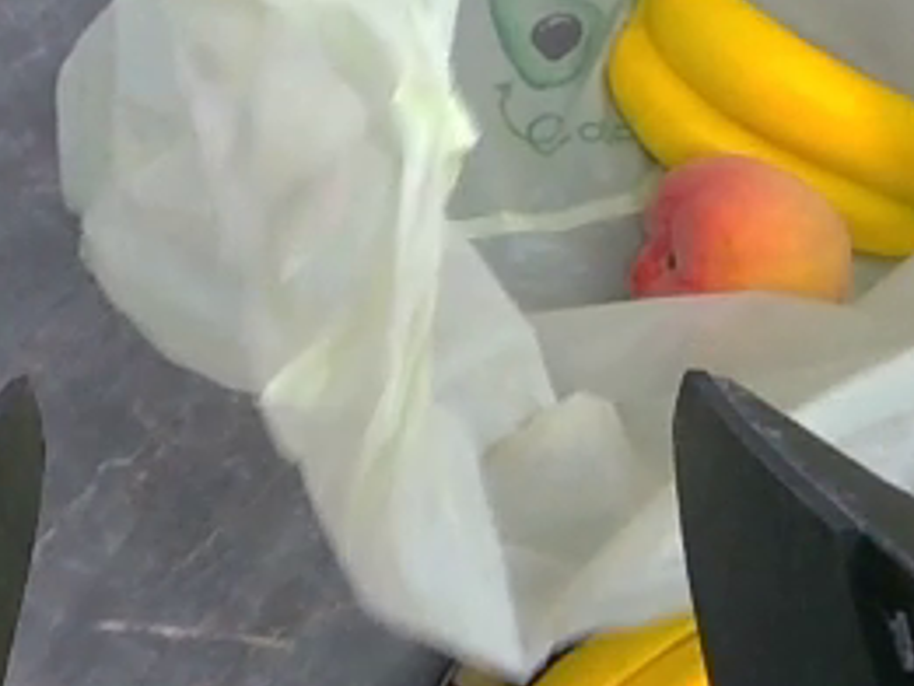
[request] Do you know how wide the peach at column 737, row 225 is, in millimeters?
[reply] 68 millimeters
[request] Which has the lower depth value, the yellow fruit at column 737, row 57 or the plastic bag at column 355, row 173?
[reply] the plastic bag
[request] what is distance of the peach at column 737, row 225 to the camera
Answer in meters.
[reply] 0.471 meters
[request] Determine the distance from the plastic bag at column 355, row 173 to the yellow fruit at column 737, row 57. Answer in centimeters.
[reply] 30.2 centimeters
